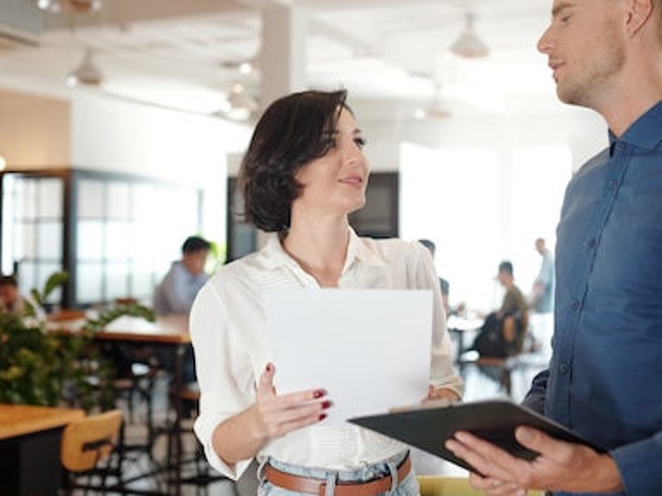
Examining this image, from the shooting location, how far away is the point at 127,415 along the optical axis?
9.88 m

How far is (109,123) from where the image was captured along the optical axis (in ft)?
45.8

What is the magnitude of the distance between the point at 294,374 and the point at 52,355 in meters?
4.02

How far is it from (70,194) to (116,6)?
15.7 feet

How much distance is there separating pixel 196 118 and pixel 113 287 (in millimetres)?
3457

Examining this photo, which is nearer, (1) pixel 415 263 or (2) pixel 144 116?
(1) pixel 415 263

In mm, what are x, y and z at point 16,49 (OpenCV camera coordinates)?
(-2957, -1878, 9128)

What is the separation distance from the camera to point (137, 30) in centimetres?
1017

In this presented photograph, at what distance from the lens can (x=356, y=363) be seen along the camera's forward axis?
1577mm

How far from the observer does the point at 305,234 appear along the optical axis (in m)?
2.03

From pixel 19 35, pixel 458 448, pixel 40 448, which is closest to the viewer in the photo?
pixel 458 448

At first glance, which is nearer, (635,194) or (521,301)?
(635,194)

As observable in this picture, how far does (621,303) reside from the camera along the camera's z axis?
1.43 meters

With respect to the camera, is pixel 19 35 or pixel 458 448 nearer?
pixel 458 448

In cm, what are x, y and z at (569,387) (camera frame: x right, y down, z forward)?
(39, 23, 152)

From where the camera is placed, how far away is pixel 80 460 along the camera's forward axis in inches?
167

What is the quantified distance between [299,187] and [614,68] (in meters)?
0.73

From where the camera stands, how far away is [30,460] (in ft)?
16.1

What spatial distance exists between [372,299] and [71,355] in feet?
13.7

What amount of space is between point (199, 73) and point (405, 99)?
12.9ft

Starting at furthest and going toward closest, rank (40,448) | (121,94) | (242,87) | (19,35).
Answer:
(121,94)
(242,87)
(19,35)
(40,448)

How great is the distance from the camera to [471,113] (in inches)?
605

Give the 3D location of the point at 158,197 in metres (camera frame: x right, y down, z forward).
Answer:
(-2.73, -0.80, 15.28)
